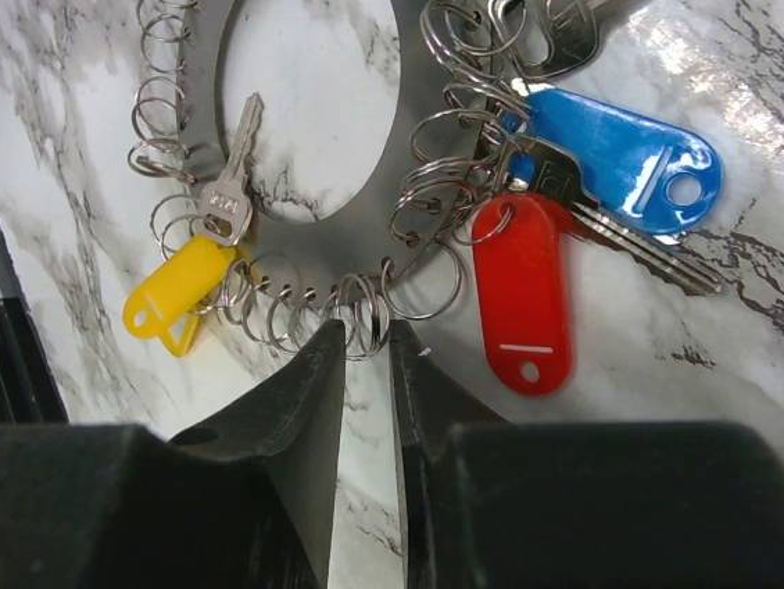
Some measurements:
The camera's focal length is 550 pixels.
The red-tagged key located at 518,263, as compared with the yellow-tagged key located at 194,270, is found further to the right in the image.
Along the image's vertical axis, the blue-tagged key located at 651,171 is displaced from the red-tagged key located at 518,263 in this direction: up.
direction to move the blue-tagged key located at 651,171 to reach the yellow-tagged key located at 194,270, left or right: left
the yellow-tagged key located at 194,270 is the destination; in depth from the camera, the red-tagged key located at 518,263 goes farther
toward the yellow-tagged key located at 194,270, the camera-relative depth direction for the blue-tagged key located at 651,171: farther
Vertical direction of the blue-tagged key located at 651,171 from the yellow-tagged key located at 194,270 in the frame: up
